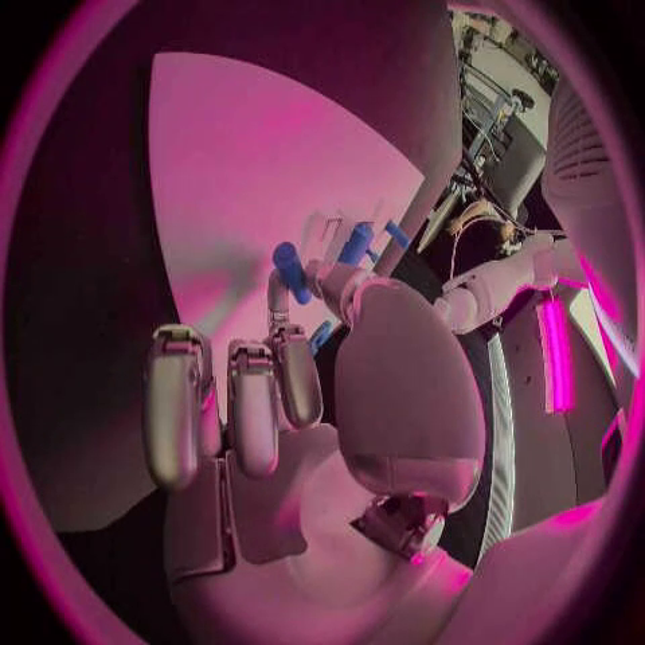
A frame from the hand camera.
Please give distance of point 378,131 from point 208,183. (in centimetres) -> 13.2 centimetres
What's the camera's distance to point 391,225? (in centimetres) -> 24.9 centimetres
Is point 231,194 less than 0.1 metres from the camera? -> yes
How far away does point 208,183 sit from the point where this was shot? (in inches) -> 2.5 inches
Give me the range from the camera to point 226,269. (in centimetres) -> 10.3 centimetres
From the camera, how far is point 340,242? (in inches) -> 6.8 inches
